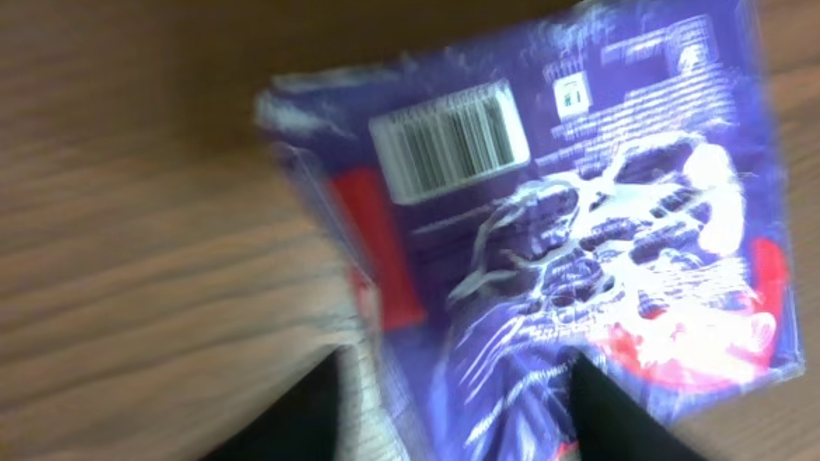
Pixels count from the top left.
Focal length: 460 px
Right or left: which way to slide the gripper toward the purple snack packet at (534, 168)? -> Right.
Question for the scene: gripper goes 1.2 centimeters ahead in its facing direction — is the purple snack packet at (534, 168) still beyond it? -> Yes.
